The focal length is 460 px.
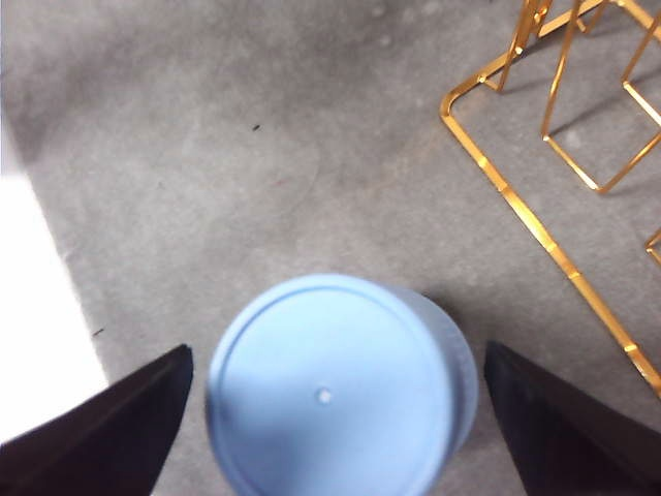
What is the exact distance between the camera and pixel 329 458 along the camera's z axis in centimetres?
10.0

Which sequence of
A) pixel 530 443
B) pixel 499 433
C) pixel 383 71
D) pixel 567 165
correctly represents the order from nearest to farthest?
pixel 530 443
pixel 499 433
pixel 567 165
pixel 383 71

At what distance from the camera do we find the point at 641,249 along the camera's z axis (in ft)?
0.79

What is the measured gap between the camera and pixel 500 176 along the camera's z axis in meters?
0.26

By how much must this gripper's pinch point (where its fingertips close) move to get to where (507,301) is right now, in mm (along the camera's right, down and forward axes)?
(88, -1, 122)

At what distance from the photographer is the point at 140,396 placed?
95mm

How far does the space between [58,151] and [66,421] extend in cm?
29.8

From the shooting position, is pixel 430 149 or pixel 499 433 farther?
pixel 430 149

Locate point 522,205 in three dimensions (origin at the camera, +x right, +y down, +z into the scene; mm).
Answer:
(101, -23, 257)

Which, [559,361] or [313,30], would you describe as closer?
[559,361]

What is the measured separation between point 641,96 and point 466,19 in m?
0.11

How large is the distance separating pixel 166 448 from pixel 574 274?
21.3 centimetres

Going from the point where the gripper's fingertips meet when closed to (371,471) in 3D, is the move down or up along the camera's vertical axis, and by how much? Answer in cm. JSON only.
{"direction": "down", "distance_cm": 1.7}

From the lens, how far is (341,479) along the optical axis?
0.10 meters

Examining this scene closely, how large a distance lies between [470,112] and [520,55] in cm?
4.6

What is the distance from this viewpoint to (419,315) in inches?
4.12

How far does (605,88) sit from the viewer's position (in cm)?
26.6

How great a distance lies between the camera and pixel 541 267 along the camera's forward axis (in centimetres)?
24.7

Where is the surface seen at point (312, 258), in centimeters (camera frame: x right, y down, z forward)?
(-1.5, 0.7, 27.1)

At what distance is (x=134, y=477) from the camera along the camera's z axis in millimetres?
95

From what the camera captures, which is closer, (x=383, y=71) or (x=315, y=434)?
(x=315, y=434)

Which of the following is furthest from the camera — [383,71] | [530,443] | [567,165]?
[383,71]

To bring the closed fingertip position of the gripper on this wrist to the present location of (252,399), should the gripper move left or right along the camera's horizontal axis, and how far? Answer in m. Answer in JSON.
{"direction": "left", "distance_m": 0.021}

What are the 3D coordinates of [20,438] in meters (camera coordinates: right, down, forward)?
(-0.054, 0.033, 0.079)

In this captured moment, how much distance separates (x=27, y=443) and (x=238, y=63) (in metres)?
0.29

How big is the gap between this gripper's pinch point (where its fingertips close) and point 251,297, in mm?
157
